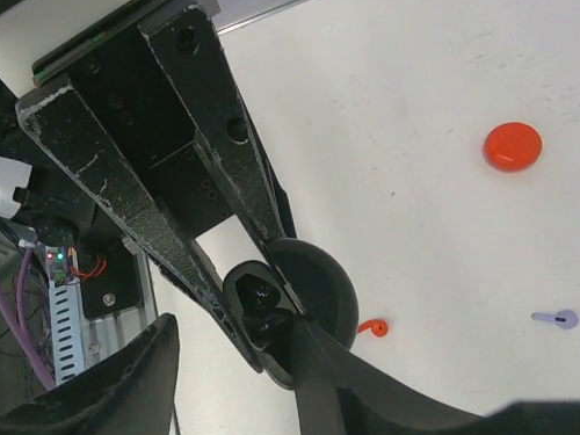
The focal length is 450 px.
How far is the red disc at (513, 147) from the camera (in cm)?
45.0
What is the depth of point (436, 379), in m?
0.40
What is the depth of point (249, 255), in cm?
48.0
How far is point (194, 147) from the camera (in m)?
0.18
